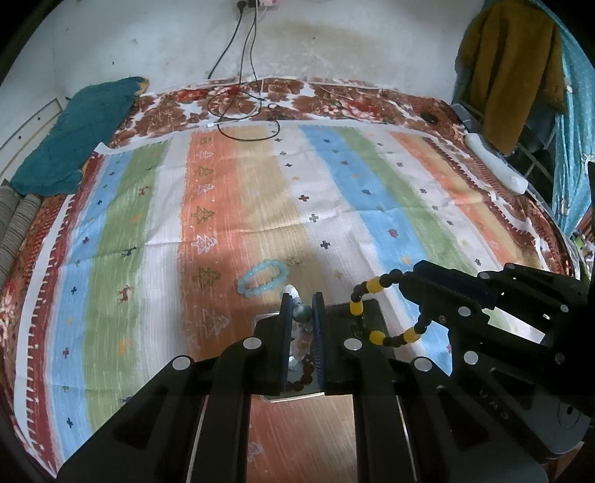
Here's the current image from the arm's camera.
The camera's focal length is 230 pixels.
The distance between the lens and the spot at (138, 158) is 465 mm.
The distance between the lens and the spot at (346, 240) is 376 mm.
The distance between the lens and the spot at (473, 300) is 92 mm.
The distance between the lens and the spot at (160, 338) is 234 mm.
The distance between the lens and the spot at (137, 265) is 292 mm.
